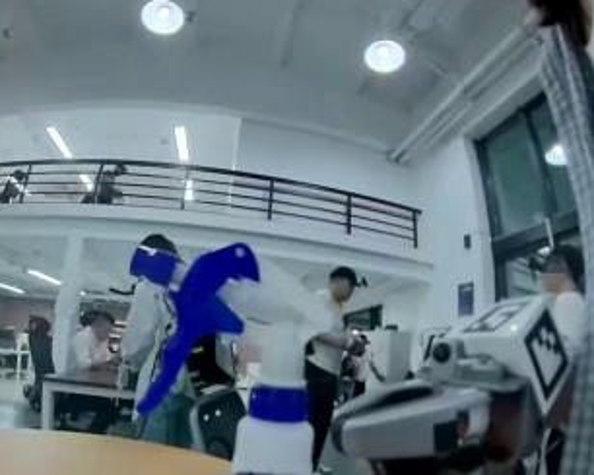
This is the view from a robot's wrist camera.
Now determine: the spot at pixel (288, 161) or the spot at pixel (72, 299), which is farther from the camera?
the spot at pixel (288, 161)
From the camera, how far is the spot at pixel (276, 90)?
3.85 metres
What depth would a depth sensor at the camera report for the spot at pixel (461, 316)?
3.11 metres
Which of these is closer to the viewer: the spot at pixel (117, 192) or the spot at pixel (447, 349)?
the spot at pixel (447, 349)
How far is the spot at pixel (288, 161) to the spot at pixel (447, 349)?
3.84 metres
How far does the spot at pixel (259, 229) lie from the point of view of this shot?
3.22 metres
Between the spot at pixel (461, 316) and the spot at pixel (276, 90), what's the distance?
3.47 metres
